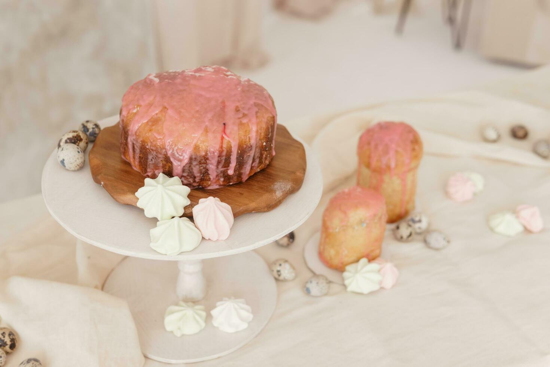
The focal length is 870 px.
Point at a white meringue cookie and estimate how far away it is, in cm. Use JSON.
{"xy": [162, 197], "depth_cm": 89.6}
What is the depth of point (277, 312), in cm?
106.8
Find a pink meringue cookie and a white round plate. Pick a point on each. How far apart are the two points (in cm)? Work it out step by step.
Pink meringue cookie: at (213, 218), depth ~ 88.5 cm
White round plate: at (134, 226), depth ~ 90.8 cm
Difference across the image ~ 8.4 cm
Depth difference = 90.8 - 88.5 = 2.3 cm
Total distance = sqrt(difference across the image**2 + depth difference**2) = sqrt(8.4**2 + 2.3**2) = 8.7 cm
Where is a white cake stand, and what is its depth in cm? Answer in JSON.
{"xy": [182, 267], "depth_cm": 104.4}
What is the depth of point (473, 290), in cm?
109.6
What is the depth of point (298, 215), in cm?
93.3
